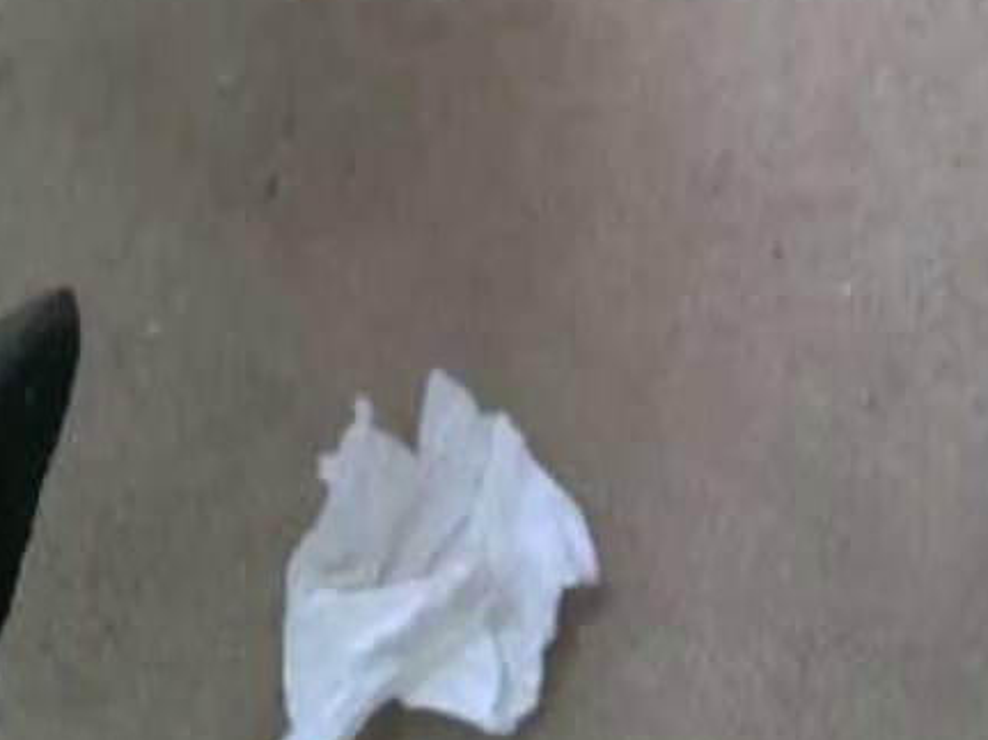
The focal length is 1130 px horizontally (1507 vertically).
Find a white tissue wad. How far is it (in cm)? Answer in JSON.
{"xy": [432, 573], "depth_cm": 25.3}
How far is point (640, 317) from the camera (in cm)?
27.2
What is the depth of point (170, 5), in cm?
31.2
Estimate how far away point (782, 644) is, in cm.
24.3
